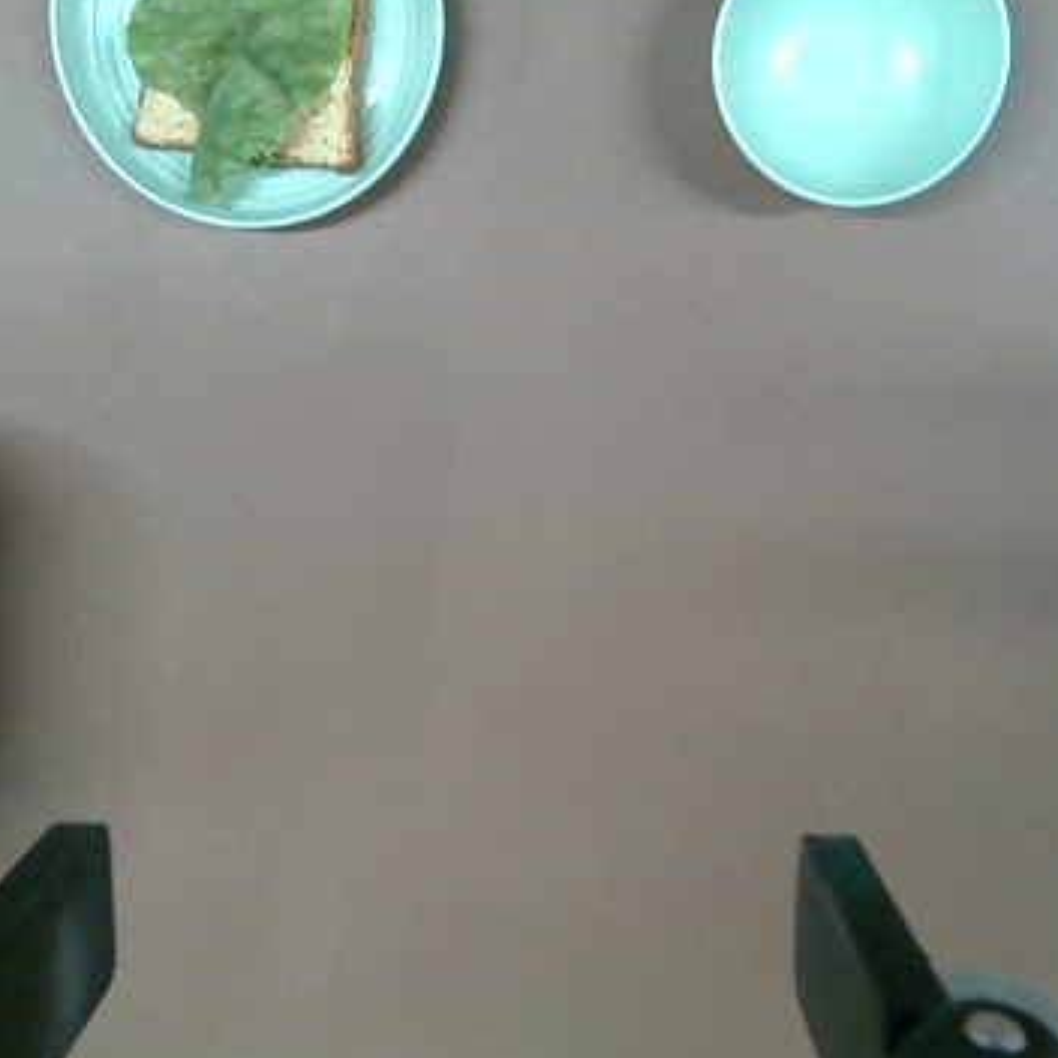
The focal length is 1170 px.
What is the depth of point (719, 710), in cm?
65.1
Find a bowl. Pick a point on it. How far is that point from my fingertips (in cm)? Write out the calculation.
Where the fingertips would meet: at (456, 898), depth ≈ 16.4 cm
Bowl: at (864, 40), depth ≈ 56.9 cm
Ahead = object depth − fingertip depth = 56.9 − 16.4 = 40.5 cm
Right of the fingertips ≈ 17.4 cm
Down from the fingertips ≈ -26.7 cm
Straight-line distance = √(ahead² + right² + down²) = √(40.5² + 17.4² + (-26.7)²) = 51.5 cm
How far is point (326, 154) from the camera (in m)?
0.585
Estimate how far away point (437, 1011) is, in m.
0.698
